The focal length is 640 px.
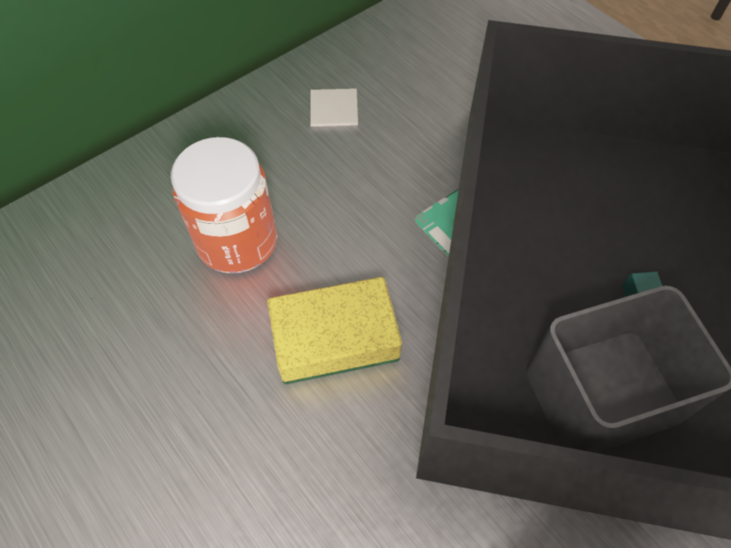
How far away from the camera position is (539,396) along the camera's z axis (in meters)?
0.527

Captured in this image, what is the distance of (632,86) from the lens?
61.9cm

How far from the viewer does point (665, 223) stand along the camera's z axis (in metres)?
0.622

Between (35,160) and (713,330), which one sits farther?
(35,160)

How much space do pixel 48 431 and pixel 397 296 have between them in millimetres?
316

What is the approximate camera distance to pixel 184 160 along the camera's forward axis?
525 millimetres

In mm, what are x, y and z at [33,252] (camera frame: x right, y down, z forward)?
(-318, -21, 608)

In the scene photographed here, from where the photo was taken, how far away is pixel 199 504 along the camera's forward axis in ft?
1.615

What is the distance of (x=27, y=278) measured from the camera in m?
0.593

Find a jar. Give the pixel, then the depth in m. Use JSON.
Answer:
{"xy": [225, 204], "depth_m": 0.506}

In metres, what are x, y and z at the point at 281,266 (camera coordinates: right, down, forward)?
(-0.079, -0.007, 0.600)

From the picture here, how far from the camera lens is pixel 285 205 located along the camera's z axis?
0.636m

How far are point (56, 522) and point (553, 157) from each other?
56.2 centimetres

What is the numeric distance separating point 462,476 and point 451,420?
0.061m

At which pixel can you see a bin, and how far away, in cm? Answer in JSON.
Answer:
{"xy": [626, 370], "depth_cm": 54.2}

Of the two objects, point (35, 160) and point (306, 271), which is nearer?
point (306, 271)

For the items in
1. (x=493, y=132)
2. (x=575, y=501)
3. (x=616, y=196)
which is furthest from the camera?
(x=493, y=132)

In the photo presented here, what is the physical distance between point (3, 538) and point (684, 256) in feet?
2.057

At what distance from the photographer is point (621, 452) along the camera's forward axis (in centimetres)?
51.0
